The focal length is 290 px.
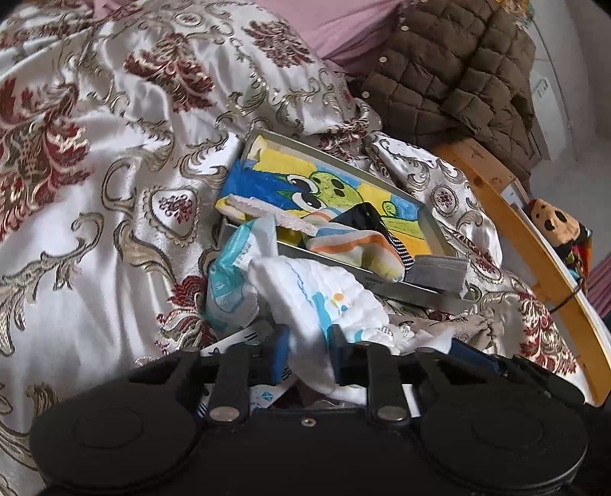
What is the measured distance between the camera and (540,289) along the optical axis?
17.97 inches

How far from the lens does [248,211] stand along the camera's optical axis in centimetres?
25.5

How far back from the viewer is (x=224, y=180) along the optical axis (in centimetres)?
31.6

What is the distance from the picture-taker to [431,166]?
0.617 metres

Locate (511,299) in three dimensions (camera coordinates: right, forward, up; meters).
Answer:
(0.347, 0.399, -0.064)

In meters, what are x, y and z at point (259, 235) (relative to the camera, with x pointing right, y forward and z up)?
(-0.035, 0.198, 0.019)

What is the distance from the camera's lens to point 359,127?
55.1 cm

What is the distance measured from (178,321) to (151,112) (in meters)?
0.281

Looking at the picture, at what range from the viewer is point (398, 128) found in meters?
0.723

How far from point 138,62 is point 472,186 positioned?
75.9 cm

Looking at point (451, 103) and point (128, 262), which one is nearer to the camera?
point (128, 262)

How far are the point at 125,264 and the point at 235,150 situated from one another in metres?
0.278

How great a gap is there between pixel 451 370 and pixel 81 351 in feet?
0.564

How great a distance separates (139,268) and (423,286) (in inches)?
12.68

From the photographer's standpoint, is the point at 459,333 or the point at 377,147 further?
the point at 377,147

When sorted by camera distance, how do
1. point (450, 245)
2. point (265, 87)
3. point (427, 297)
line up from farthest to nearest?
point (450, 245)
point (265, 87)
point (427, 297)

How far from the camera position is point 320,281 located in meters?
0.214

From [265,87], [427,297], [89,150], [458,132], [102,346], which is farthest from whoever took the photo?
[458,132]

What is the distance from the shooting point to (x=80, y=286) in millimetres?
129

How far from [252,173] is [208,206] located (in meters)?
0.128

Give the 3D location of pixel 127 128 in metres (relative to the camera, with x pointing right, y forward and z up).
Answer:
(-0.215, 0.261, 0.159)

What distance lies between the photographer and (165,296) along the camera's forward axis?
18.6 cm
